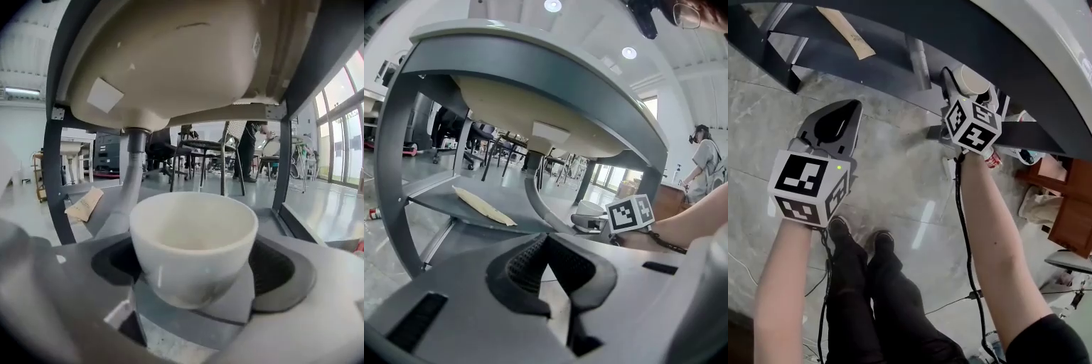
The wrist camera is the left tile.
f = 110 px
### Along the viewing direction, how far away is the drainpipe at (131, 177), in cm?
21.5 cm

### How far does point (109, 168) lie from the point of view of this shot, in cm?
133.5 cm

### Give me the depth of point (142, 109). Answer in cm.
18.9 cm

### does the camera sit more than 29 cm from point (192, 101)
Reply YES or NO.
NO

